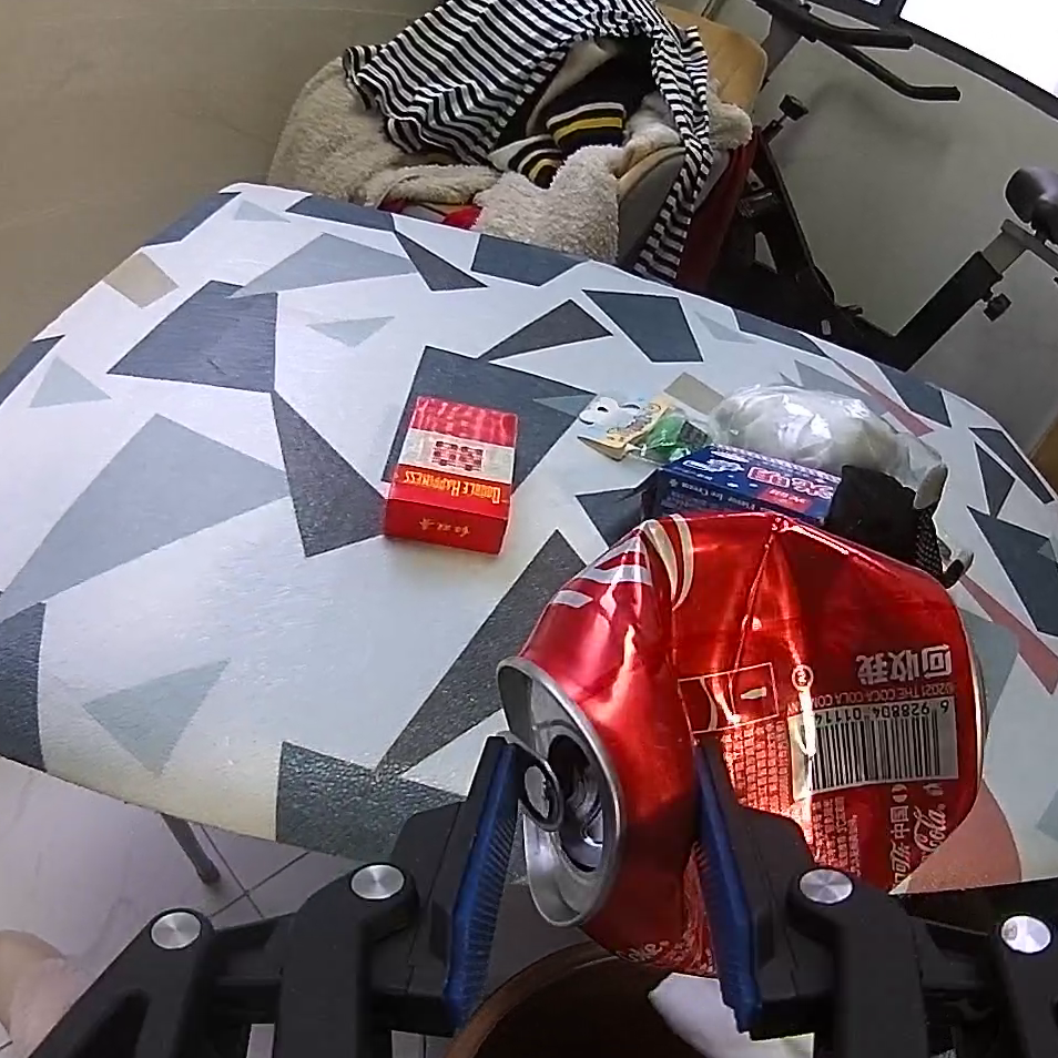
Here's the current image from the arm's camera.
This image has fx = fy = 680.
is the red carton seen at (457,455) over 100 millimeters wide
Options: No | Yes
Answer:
No
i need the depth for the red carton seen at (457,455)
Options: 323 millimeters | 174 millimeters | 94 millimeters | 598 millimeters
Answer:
323 millimeters
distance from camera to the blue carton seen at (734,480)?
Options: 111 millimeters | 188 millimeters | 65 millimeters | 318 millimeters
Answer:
318 millimeters
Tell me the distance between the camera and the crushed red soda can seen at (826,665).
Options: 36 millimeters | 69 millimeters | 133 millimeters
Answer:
133 millimeters
